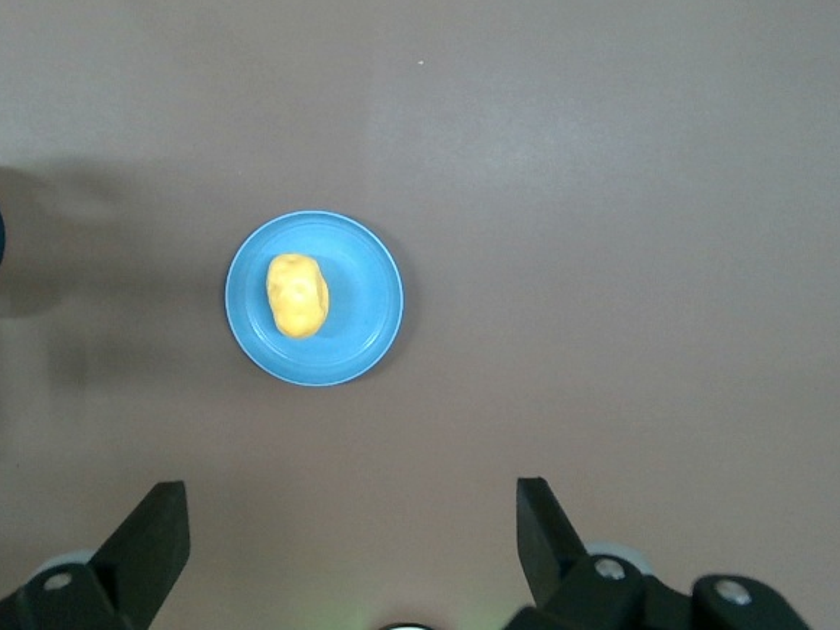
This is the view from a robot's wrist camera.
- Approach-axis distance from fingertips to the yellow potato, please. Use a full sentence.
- Moving straight along its axis, the tool tip reaches the level of the yellow potato after 42.4 centimetres.
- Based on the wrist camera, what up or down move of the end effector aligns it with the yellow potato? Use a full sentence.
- For the arm to point straight at the yellow potato, its up/down shift in the gripper's own frame is 0.6 centimetres up.
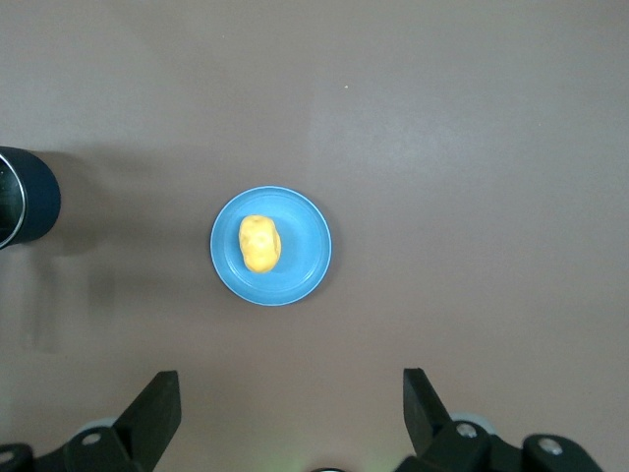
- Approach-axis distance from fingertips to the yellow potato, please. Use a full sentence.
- Moving straight along its axis, the tool tip reaches the level of the yellow potato after 42.5 centimetres.
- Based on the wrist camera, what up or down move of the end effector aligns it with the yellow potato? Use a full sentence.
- For the arm to point straight at the yellow potato, its up/down shift in the gripper's own frame is 1.2 centimetres up.
